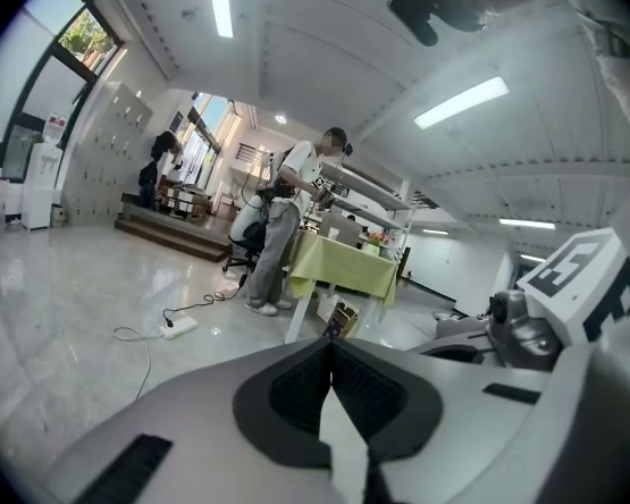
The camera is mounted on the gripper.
**The spot at (286,296) is how far from the camera? (in m) Format: JSON**
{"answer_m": 1.82}

**How far from the spot at (284,261) is the spot at (450,308)? (in m) Format: JSON**
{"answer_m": 5.63}

**Guess how far the spot at (408,301) is from the lens. (in m) Format: JSON**
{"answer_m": 3.61}

**Which one's nearer, the spot at (450,308) or the spot at (429,191)? Format: JSON**
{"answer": "spot at (429,191)"}

